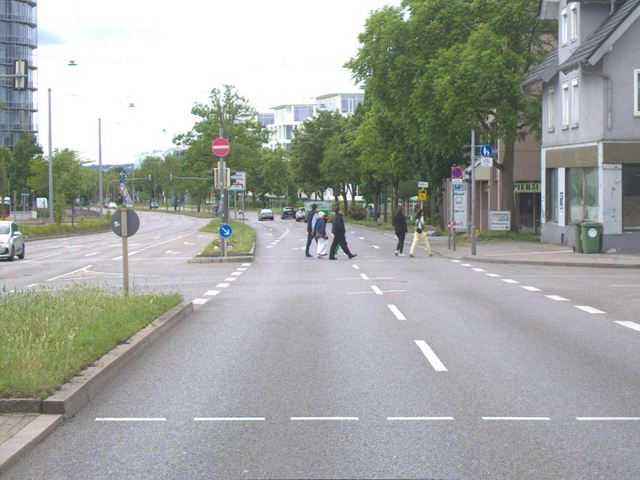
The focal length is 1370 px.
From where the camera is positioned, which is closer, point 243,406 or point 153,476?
point 153,476

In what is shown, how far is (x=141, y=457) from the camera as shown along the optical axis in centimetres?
862

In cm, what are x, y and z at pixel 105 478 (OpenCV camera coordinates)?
(-123, 136, 789)

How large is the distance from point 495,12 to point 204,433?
52.8m

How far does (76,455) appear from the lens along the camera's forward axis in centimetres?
862

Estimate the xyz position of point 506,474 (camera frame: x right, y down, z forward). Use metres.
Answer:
(1.10, 1.37, 8.04)

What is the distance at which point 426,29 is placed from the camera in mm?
60818

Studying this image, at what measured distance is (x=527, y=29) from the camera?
59.2m

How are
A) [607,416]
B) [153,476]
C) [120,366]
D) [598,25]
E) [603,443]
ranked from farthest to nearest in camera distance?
1. [598,25]
2. [120,366]
3. [607,416]
4. [603,443]
5. [153,476]

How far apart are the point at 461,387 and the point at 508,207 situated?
6684 centimetres

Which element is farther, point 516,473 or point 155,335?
point 155,335

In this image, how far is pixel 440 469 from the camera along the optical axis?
818 centimetres

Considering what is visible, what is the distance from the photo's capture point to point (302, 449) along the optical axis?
890 centimetres

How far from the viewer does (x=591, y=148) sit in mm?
47204

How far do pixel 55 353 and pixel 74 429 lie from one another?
1681 mm

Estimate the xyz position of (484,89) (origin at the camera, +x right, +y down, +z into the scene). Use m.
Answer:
(7.02, -6.38, 58.29)

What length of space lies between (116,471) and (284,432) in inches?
63.1

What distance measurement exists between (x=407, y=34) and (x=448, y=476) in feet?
182

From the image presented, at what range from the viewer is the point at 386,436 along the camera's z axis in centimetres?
941

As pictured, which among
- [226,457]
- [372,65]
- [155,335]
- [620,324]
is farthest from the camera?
[372,65]

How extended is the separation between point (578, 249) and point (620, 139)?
478 centimetres

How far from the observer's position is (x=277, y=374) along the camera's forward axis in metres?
12.8
